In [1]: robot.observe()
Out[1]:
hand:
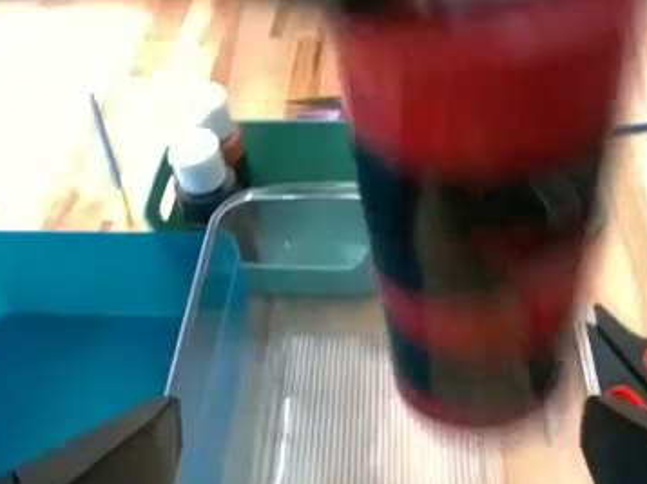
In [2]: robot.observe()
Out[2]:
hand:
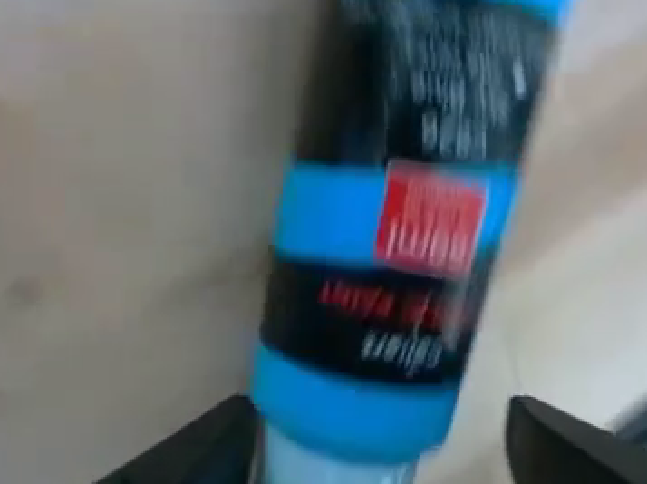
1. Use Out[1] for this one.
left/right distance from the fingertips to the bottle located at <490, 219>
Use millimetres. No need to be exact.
right by 9 millimeters
